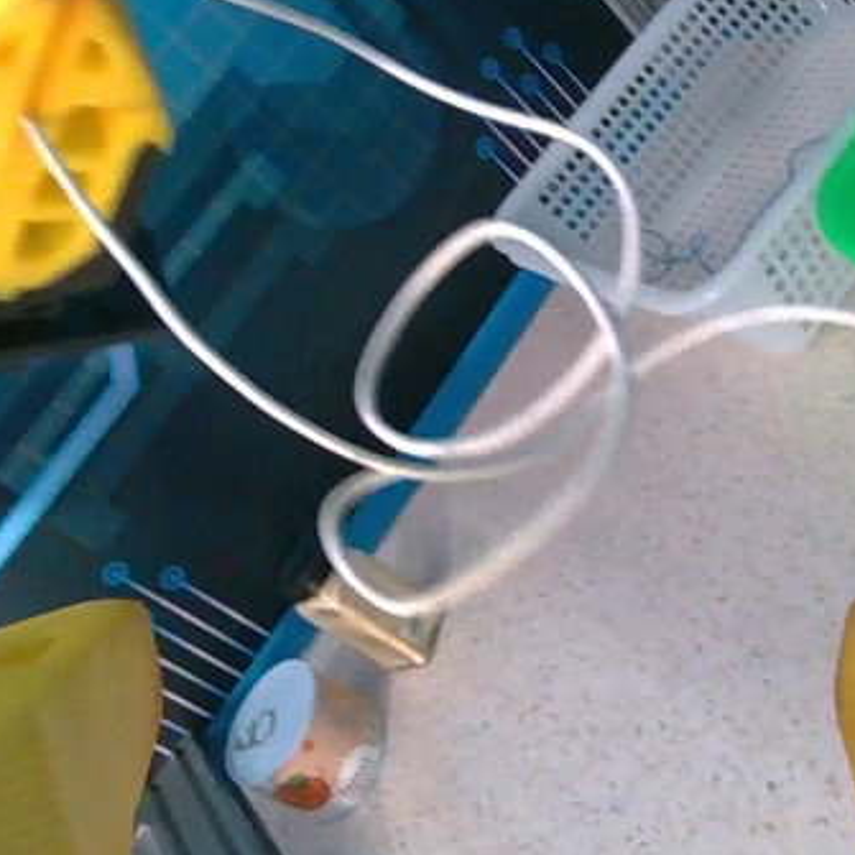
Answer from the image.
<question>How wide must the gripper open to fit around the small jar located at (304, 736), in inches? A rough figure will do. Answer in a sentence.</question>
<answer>For the small jar located at (304, 736), the width is 4in.</answer>
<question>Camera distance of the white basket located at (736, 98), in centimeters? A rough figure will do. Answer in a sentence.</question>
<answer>Looking through the camera, the white basket located at (736, 98) is about 76cm away.</answer>
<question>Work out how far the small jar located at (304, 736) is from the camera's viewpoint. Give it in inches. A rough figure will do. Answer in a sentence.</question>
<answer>Along the camera's viewing axis, the small jar located at (304, 736) is 22in out.</answer>
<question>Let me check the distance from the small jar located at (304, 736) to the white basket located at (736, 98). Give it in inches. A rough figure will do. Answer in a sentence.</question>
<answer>From the small jar located at (304, 736) to the white basket located at (736, 98) it is 21in.</answer>
